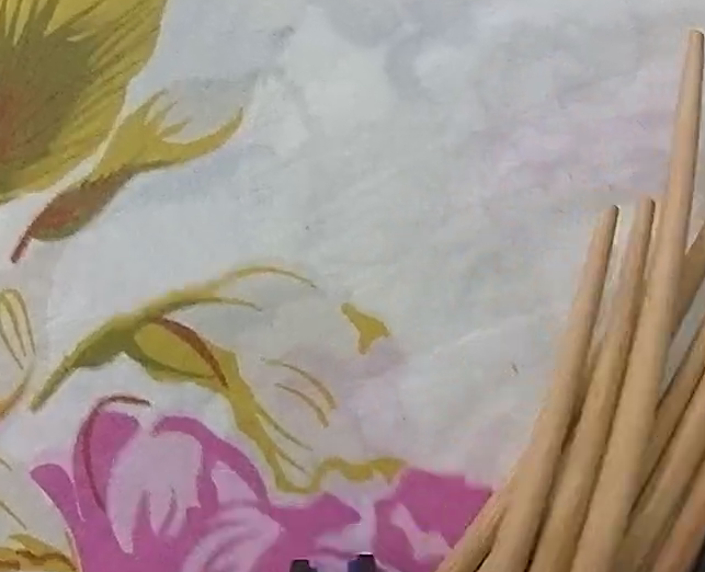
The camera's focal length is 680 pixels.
(1) In terms of depth, which comes first from the camera: the surface at column 261, row 468 or the surface at column 24, row 151?
Solution: The surface at column 261, row 468
(2) So how far is the surface at column 24, row 151 from the surface at column 376, row 163? Spell it out.
Solution: Nine centimetres
(3) If I'm looking through this camera, how far away is the surface at column 376, row 163? Spell it out.
Solution: Fifteen centimetres
(4) Measure how far the surface at column 201, row 32 and the surface at column 448, row 292 are from each other. Spell it out.
Solution: Ten centimetres
(5) the camera and the surface at column 201, row 32 more than 10 centimetres apart? Return a boolean.
Solution: True
(6) Relative to the camera, is the surface at column 448, row 292 farther off than the surface at column 150, row 111? Return a boolean.
Solution: False
(7) Could you tell me how far apart the surface at column 150, row 111 and the surface at column 261, row 468 really are? Spell it out.
Solution: Nine centimetres
